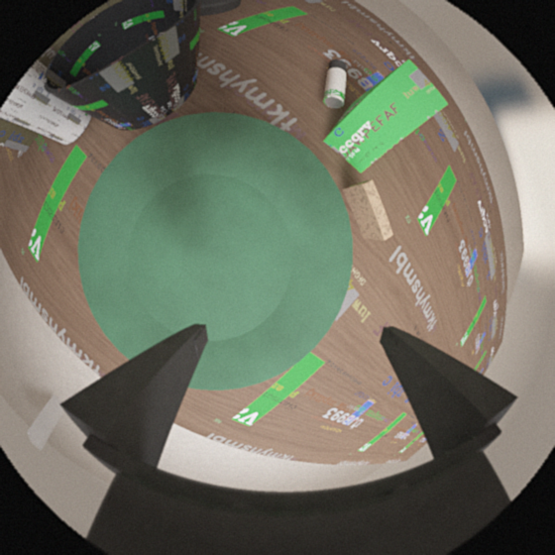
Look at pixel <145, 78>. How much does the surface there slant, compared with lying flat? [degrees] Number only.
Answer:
85
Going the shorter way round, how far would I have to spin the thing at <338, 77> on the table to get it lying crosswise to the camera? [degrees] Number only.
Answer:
79
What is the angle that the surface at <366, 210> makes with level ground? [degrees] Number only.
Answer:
90
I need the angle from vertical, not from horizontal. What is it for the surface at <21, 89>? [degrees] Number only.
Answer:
0
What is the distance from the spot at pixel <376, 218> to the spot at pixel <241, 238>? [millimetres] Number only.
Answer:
119
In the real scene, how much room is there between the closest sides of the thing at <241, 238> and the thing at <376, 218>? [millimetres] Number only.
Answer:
13
